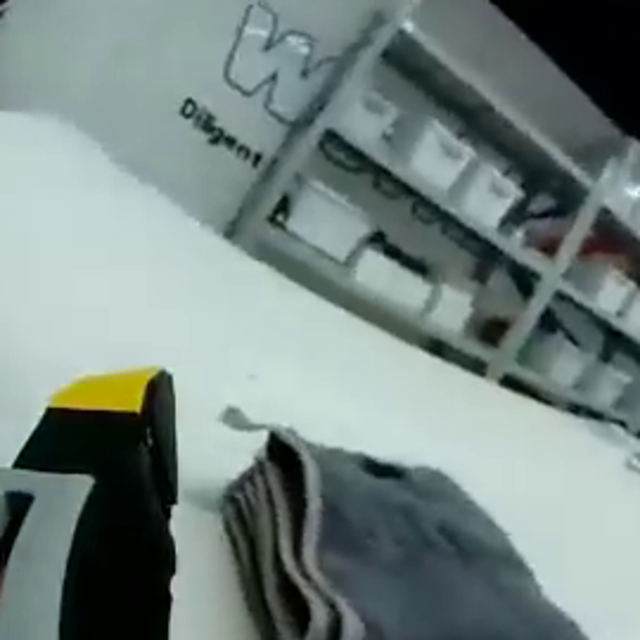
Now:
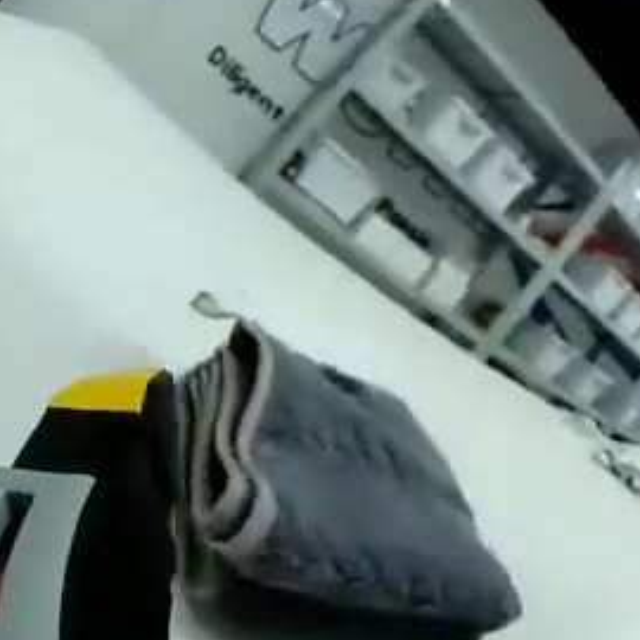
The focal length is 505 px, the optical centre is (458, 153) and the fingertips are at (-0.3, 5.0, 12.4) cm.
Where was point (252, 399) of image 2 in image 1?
[307, 514]
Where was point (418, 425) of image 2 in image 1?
[466, 496]
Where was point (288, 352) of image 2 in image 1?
[325, 451]
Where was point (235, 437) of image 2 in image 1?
[301, 556]
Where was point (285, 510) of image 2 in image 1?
[371, 627]
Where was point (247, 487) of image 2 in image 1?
[330, 611]
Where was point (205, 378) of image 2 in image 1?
[251, 491]
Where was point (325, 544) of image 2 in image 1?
out of view
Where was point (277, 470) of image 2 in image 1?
[350, 584]
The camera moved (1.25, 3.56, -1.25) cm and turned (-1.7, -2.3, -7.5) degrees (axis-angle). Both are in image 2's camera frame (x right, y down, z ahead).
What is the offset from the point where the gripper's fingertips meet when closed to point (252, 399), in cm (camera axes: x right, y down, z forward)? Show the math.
Match in image 1: (307, 514)
Lens distortion: too large to triangulate
Estimated depth ≈ 19.5 cm
Right of the camera ≈ -9.4 cm
Down from the camera ≈ 11.2 cm
Offset = (right, down, depth) − fingertips = (-9.4, 11.2, 19.5) − (-0.3, 5.0, 12.4) = (-9.1, 6.2, 7.1) cm
Between the fingers? no
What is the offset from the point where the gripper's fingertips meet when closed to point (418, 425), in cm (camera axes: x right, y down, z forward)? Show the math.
Match in image 1: (466, 496)
Lens distortion: too large to triangulate
Estimated depth ≈ 28.4 cm
Right of the camera ≈ -2.6 cm
Down from the camera ≈ 17.2 cm
Offset = (right, down, depth) − fingertips = (-2.6, 17.2, 28.4) − (-0.3, 5.0, 12.4) = (-2.3, 12.2, 16.0) cm
Between the fingers? no
